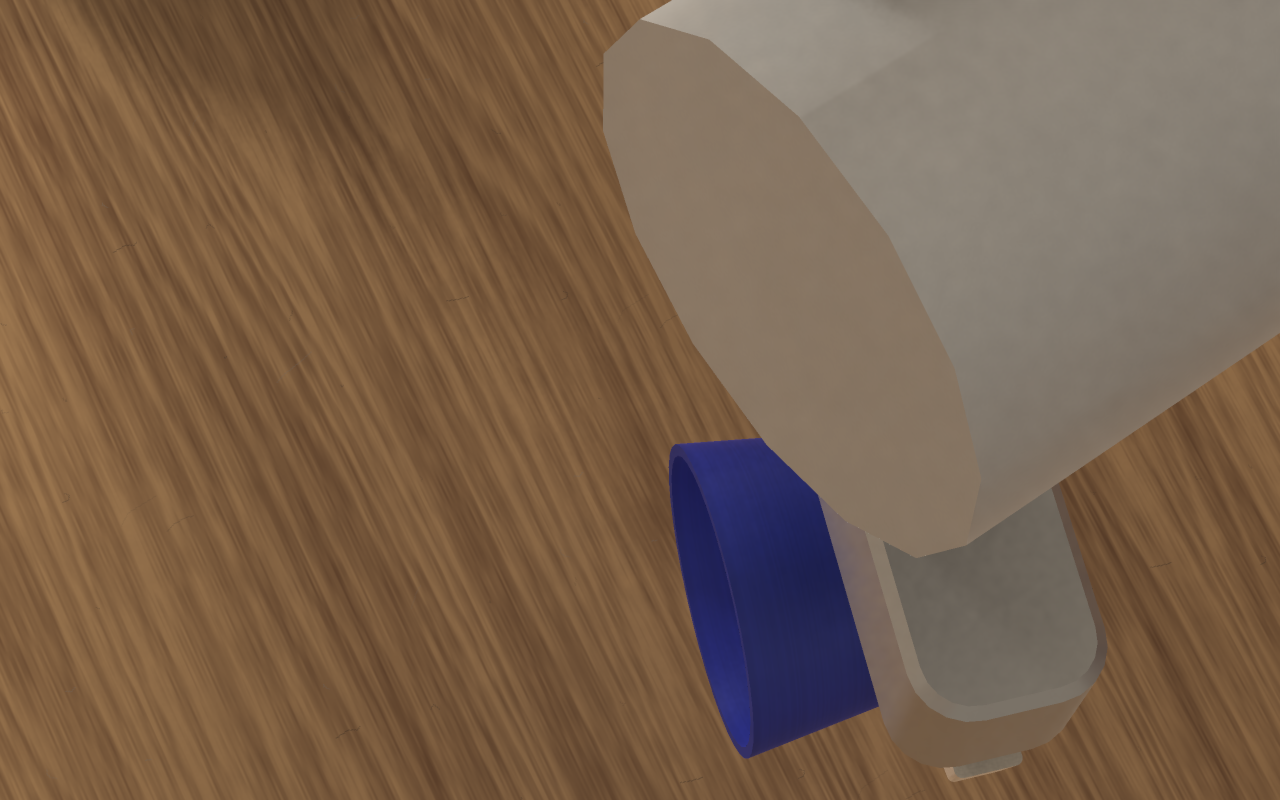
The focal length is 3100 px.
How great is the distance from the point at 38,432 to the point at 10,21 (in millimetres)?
131

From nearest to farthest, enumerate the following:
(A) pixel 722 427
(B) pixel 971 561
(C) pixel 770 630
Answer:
1. (B) pixel 971 561
2. (C) pixel 770 630
3. (A) pixel 722 427

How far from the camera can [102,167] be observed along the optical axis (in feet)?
3.048

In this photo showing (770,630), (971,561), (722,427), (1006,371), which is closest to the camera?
(1006,371)

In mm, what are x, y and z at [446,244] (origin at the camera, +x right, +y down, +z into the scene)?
(-59, -47, 938)

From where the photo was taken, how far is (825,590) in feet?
2.502

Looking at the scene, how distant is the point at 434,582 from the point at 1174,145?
42.8 centimetres

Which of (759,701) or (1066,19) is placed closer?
(1066,19)

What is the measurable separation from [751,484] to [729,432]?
161 millimetres

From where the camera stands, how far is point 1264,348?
96.8cm

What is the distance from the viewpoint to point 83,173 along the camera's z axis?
92.7 cm

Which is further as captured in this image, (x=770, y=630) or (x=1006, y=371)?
(x=770, y=630)

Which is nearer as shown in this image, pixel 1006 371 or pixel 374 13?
pixel 1006 371

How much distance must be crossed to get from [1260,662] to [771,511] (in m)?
0.234

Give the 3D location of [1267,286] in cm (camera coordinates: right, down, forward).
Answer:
(10.8, -2.0, 53.5)

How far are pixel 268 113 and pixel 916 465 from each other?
44.8 cm

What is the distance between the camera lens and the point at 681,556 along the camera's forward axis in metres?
0.833

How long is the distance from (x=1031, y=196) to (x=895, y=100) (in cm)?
2.7

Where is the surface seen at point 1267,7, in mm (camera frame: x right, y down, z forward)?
(105, -66, 520)

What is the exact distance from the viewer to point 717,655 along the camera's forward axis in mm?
831

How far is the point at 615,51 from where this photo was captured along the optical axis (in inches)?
21.73

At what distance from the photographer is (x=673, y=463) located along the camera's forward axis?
809mm

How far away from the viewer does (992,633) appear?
26.55 inches
